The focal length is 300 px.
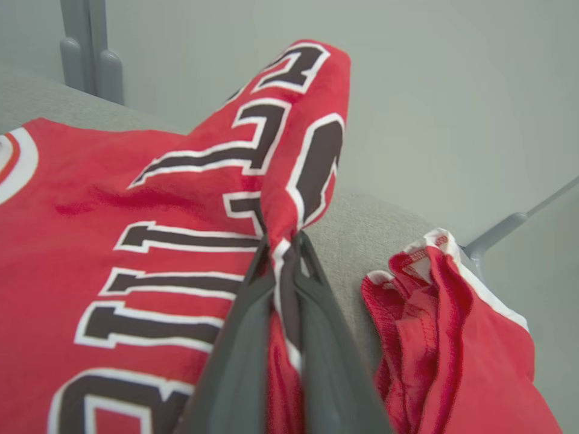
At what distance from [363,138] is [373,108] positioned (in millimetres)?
64

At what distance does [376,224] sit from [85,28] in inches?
22.63

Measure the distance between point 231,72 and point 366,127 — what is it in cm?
27.1

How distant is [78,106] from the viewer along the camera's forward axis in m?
0.25

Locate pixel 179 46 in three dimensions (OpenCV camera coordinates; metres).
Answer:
(-0.189, -0.293, 0.494)

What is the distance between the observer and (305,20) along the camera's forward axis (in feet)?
1.52

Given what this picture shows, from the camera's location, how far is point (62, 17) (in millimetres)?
463

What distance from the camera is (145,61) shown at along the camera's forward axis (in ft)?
1.69

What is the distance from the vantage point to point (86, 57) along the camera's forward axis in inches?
20.07

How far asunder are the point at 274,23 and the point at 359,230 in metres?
0.38

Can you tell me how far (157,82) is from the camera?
54.1cm

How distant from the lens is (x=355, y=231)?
281 millimetres

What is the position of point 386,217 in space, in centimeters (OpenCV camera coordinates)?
(10.3, 0.1, 32.3)

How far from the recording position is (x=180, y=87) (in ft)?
1.79
